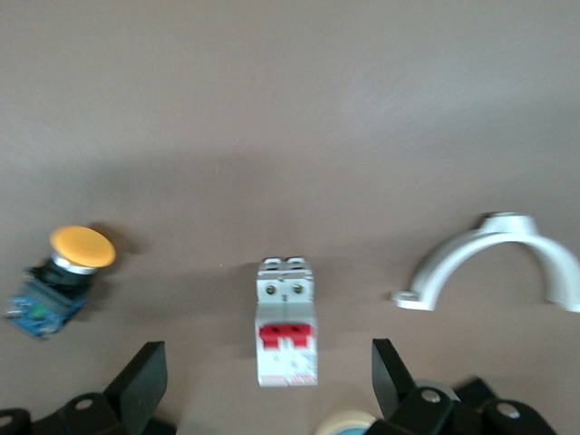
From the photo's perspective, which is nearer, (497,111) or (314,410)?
(497,111)

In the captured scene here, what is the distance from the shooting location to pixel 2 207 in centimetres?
25.0

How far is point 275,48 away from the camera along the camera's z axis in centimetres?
23.1

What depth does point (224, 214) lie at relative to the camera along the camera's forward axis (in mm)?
255

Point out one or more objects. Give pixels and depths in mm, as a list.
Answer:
- breaker [286, 322]: 207 mm

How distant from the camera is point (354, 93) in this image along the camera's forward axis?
0.239 metres

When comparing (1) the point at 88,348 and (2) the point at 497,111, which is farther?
(1) the point at 88,348

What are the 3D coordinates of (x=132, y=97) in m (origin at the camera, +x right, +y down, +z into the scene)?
(-0.108, -0.082, 0.236)

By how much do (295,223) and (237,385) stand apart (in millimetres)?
145

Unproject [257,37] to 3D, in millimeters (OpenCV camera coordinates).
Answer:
(-23, -119, 229)

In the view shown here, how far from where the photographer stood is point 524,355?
0.947ft

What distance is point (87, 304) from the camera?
0.268 meters

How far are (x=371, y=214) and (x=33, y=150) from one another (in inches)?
9.54

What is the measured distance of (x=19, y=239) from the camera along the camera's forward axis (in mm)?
255

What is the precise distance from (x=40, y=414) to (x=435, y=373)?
13.00 inches

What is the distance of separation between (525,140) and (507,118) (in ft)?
0.072

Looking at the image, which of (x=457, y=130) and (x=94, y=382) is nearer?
(x=457, y=130)

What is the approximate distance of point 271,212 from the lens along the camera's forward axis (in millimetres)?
256
